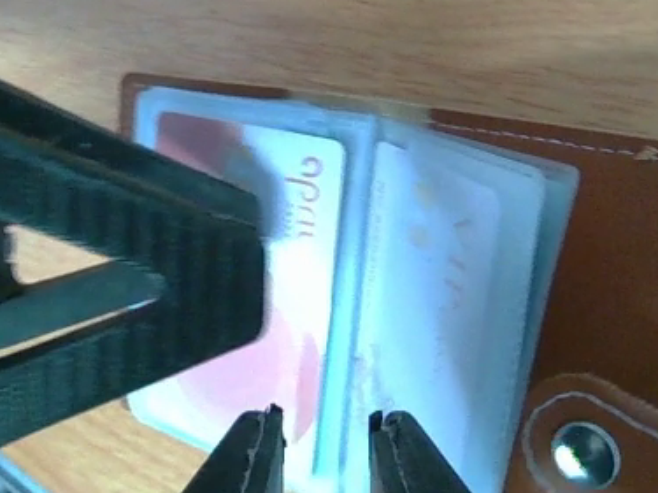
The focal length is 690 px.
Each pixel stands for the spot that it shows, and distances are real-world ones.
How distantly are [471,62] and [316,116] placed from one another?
35 mm

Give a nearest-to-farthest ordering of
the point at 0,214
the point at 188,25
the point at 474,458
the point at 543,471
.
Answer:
the point at 0,214 < the point at 543,471 < the point at 474,458 < the point at 188,25

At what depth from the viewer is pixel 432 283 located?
0.443 feet

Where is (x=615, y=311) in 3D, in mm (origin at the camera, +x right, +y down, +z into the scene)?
(46, 10, 112)

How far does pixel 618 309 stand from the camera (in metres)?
0.112

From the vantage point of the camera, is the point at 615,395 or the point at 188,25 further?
the point at 188,25

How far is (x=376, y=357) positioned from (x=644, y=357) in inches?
2.33

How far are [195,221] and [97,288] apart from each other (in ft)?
0.250

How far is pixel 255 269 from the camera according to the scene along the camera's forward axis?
9.2cm

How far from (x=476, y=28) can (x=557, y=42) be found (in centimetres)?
1.7

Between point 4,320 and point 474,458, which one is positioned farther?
point 4,320

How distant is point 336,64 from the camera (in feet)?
0.517

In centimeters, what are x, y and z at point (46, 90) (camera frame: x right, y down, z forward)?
(-9.3, -5.2, 22.3)

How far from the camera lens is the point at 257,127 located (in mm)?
157

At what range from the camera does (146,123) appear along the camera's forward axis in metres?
0.176

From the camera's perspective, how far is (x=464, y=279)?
12.8 centimetres

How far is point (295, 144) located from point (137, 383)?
76mm

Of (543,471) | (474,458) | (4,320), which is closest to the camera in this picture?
(543,471)

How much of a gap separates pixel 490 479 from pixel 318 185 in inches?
2.69

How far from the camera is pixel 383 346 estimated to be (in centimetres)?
15.1

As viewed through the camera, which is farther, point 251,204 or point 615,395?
point 251,204

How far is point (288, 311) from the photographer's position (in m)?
0.162

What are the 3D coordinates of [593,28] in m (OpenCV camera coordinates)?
(0.049, -0.040, 0.124)
